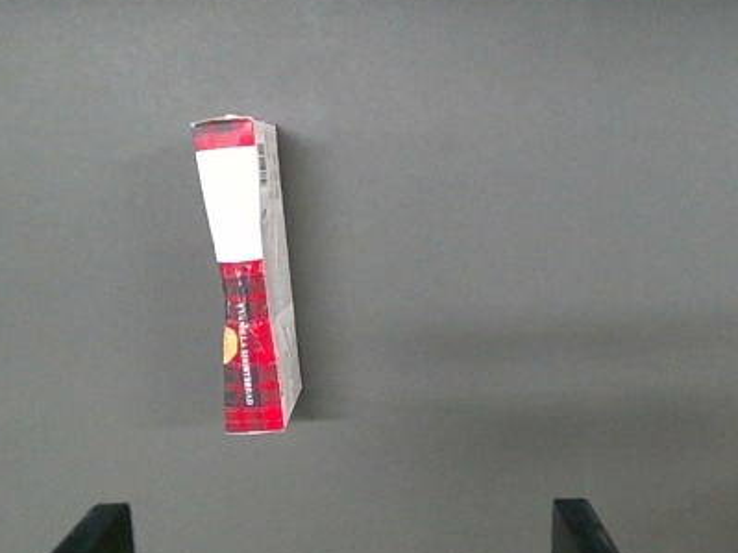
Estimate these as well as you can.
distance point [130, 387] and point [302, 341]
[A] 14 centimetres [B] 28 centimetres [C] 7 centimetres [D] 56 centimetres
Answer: [A]
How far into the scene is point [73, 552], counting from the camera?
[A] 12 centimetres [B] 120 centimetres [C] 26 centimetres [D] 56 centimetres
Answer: [A]
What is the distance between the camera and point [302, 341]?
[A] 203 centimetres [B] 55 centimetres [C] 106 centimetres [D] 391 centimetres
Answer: [B]
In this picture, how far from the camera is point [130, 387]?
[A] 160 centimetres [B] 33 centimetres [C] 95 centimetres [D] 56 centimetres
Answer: [D]
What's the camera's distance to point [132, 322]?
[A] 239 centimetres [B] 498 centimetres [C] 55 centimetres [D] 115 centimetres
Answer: [C]
